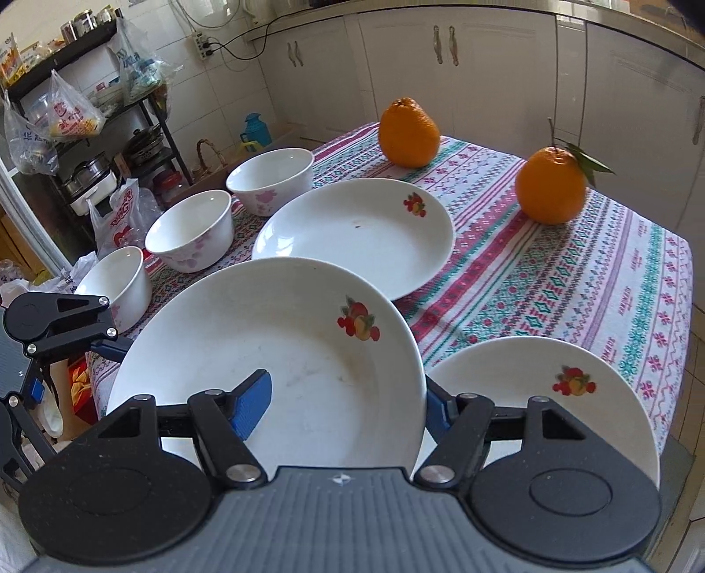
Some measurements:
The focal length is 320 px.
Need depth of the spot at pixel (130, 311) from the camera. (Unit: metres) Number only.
0.289
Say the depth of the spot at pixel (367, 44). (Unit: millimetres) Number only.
977
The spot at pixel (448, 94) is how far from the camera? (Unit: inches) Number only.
36.2
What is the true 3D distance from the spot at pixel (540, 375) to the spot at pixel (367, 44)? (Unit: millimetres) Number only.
1311
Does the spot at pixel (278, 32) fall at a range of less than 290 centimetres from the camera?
yes
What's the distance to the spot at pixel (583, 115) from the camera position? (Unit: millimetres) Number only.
609
